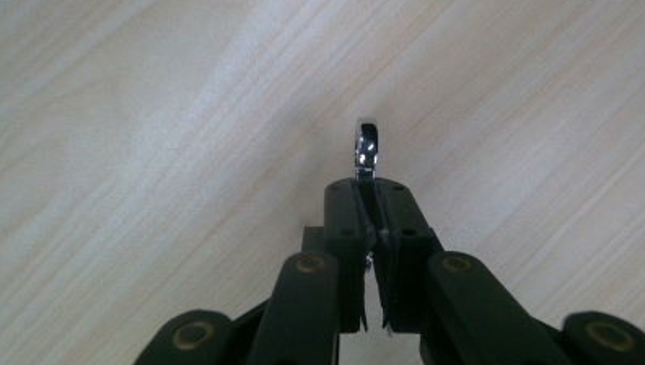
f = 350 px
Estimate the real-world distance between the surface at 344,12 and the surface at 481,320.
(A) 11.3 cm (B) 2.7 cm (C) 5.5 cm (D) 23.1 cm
A

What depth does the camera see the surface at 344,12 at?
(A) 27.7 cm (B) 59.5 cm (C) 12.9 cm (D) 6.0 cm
C

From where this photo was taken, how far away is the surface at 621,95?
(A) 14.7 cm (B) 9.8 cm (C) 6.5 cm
A

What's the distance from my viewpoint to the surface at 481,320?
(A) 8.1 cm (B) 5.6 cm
B

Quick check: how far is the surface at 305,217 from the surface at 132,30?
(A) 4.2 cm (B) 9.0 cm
B

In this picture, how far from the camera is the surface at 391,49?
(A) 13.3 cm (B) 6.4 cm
A

